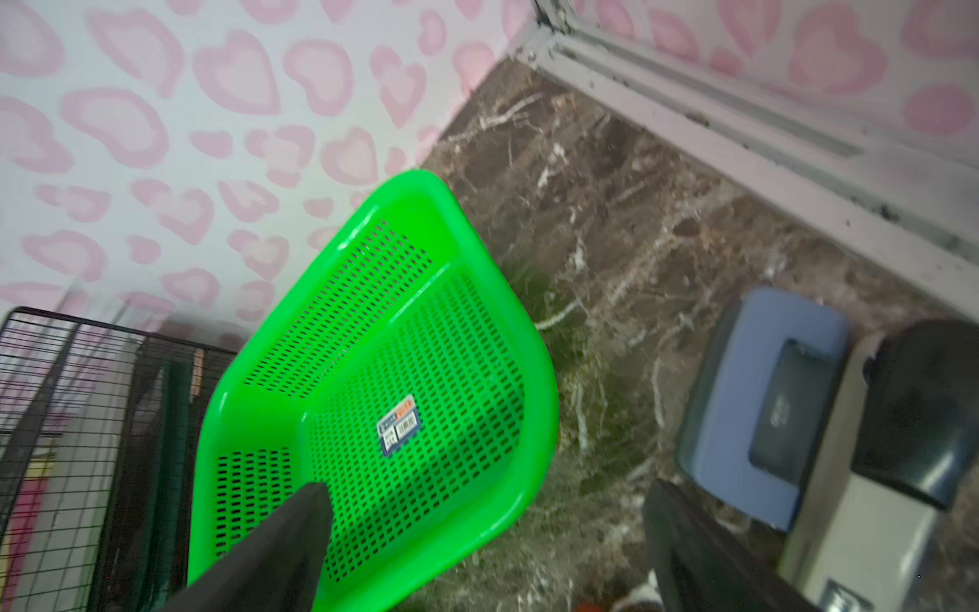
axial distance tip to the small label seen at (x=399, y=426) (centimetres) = 19
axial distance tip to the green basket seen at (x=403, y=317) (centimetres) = 27
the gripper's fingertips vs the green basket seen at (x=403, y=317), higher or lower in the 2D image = lower
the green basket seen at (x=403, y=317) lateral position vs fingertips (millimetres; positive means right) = -93
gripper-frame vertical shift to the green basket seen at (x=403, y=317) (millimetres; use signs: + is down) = 91
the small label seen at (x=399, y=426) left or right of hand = left
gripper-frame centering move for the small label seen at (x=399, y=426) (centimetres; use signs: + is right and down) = [-9, 16]
